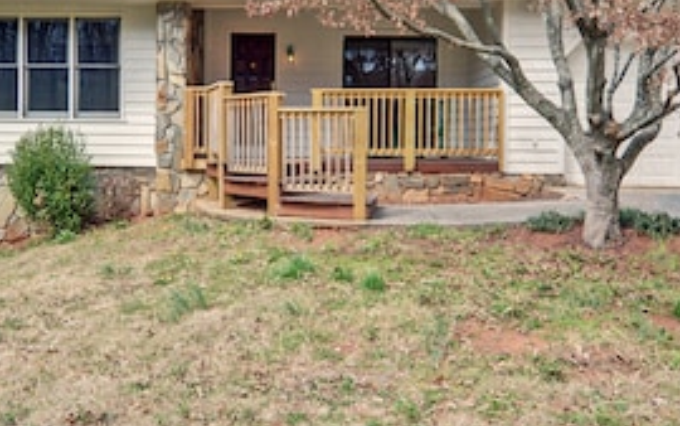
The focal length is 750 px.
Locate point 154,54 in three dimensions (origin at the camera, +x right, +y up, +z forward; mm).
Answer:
(-2490, 2118, 9608)

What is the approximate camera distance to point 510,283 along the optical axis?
5.91 meters

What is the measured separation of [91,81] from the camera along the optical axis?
970cm

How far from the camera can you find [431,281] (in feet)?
19.5

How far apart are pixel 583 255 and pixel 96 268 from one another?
4.23 meters

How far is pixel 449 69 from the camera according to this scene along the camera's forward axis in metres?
11.9

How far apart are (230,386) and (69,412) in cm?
86

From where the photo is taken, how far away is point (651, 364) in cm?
459

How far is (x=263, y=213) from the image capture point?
864 centimetres

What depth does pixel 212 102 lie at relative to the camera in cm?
893

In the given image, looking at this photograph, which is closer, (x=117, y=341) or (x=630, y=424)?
(x=630, y=424)

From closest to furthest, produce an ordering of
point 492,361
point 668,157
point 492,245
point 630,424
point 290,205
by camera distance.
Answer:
point 630,424 → point 492,361 → point 492,245 → point 290,205 → point 668,157

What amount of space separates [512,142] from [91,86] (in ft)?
18.5

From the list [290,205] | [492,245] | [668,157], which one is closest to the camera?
[492,245]

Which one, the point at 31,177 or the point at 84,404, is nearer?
the point at 84,404

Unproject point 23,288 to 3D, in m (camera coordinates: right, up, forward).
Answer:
(-2.78, -0.66, 6.45)

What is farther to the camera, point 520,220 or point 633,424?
point 520,220

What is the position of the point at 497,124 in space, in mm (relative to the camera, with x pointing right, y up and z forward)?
(2024, 1196, 10042)

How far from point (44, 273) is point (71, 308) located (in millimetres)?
1527

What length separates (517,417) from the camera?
3.91 m

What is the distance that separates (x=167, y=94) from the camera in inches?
372

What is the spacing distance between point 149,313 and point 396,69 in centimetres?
755

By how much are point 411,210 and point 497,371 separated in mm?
4442
